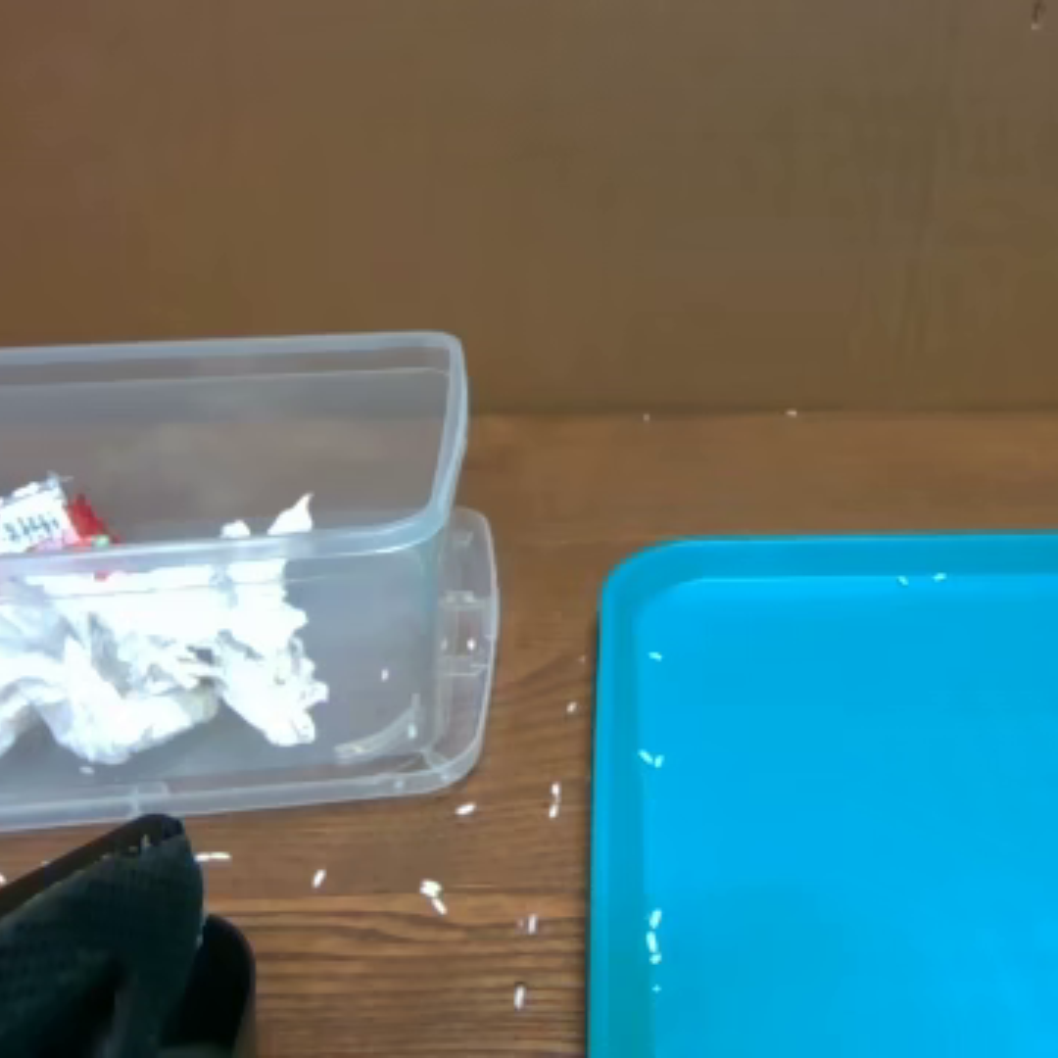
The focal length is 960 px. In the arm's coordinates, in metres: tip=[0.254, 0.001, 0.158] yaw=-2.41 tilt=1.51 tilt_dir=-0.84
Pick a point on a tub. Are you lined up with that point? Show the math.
Tub: pixel (377, 442)
Spot straight below the gripper: below the image
Gap right in the image ≈ -0.131 m
Gap up in the image ≈ 0.348 m
Image right, in the arm's axes = (cos(yaw), sin(yaw)) = (cos(-2.41), sin(-2.41)) = (-0.744, -0.668)
Image up, in the arm's axes = (-sin(yaw), cos(yaw)) = (0.668, -0.744)
Move = gap right × image right + gap up × image up = -0.131 × (-0.744, -0.668) + 0.348 × (0.668, -0.744) = (0.330, -0.171) m
Target = tip + move = (0.254, 0.001) + (0.330, -0.171) = (0.584, -0.170) m
Distance to move = √(0.330² + (-0.171)²) = 0.372 m
Lined up (within 0.02 m)? 0.372 ≥ 0.02, so no
